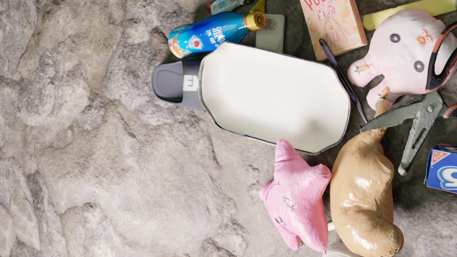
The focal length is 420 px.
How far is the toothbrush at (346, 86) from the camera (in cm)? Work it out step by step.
Edge pixels: (320, 39), (368, 122)
Actual size parallel to the image plane ~ 14.8 cm
Size in the image = sqrt((368 - 320)**2 + (122 - 39)**2) = 96 px
Distance from the camera = focal length * actual size / size in the image = 420 * 14.8 / 96 = 64.8 cm
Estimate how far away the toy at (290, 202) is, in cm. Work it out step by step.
Edge pixels: (293, 146), (289, 247)
Actual size parallel to the image plane ~ 16.1 cm
Size in the image = sqrt((293 - 289)**2 + (247 - 146)**2) = 101 px
Distance from the camera = focal length * actual size / size in the image = 420 * 16.1 / 101 = 67.0 cm
